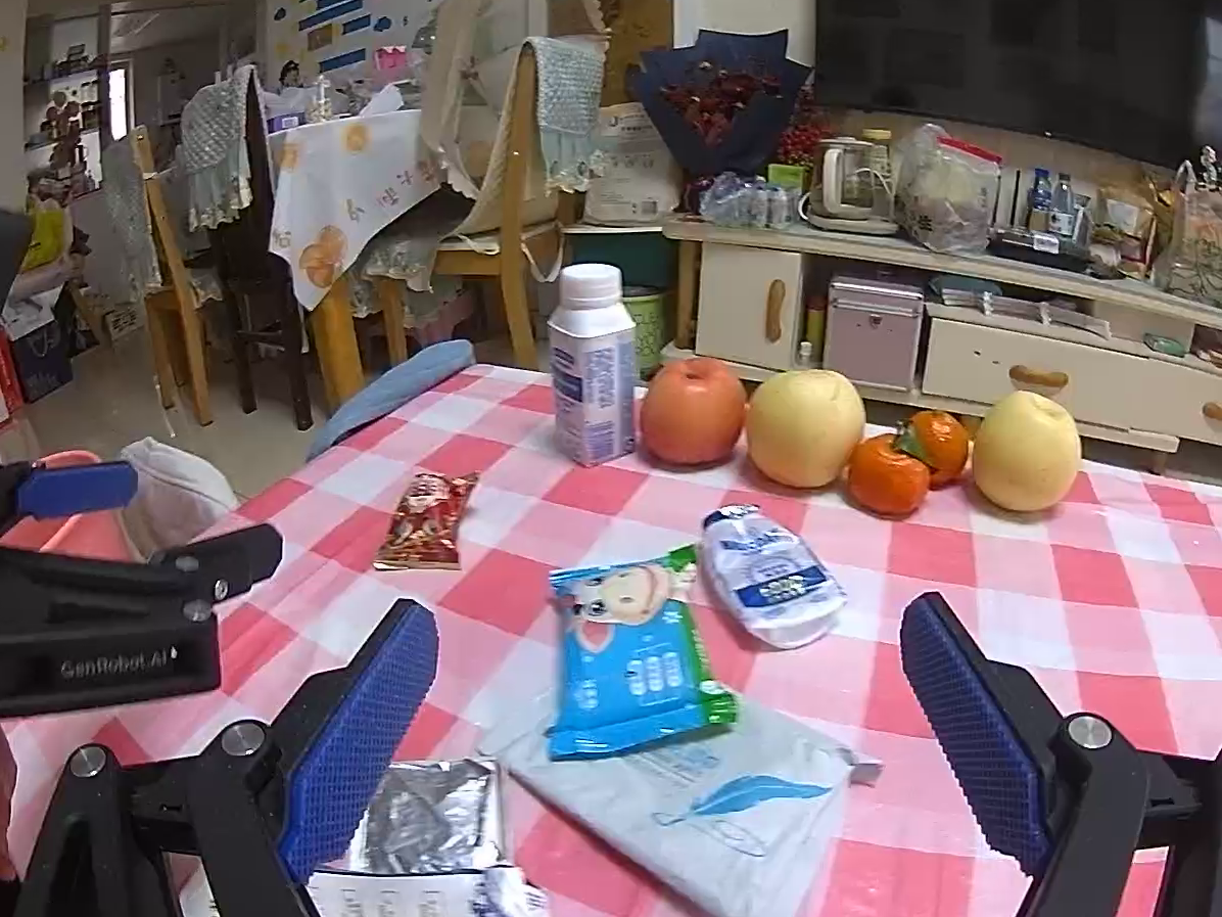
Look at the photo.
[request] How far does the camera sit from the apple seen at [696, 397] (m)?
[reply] ~0.423m
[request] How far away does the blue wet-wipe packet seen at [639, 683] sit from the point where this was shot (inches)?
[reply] ~9.3in
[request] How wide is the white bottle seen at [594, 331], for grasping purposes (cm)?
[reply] ~5.8cm
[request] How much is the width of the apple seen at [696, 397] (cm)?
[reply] ~7.1cm
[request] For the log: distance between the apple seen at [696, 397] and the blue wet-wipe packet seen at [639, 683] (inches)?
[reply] ~8.9in
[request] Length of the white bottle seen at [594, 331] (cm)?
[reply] ~13.9cm
